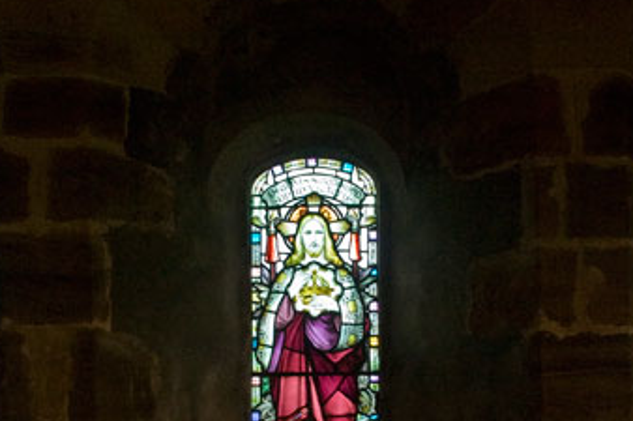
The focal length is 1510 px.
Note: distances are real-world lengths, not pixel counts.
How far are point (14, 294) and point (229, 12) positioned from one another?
4.06ft

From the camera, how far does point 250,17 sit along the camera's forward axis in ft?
17.2

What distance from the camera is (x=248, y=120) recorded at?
17.4ft

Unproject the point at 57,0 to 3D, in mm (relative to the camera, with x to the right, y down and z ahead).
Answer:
(-807, -651, 4752)

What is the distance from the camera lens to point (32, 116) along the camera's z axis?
4710 mm

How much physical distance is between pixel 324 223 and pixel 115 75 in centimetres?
101

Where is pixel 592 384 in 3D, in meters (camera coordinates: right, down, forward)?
(0.84, 0.53, 4.57)

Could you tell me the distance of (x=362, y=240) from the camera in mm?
5395

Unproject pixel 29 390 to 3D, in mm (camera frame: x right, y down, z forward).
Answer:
(-865, 540, 4521)

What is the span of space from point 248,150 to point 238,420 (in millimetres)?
953

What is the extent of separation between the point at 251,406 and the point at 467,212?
1.03 metres

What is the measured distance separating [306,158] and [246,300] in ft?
1.85

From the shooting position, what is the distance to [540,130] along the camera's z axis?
4745mm

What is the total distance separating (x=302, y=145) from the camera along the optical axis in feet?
17.9

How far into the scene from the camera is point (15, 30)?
15.6 feet

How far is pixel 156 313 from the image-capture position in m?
4.81

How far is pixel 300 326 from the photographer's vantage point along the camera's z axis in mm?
5297

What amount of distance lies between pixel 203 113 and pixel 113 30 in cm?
50
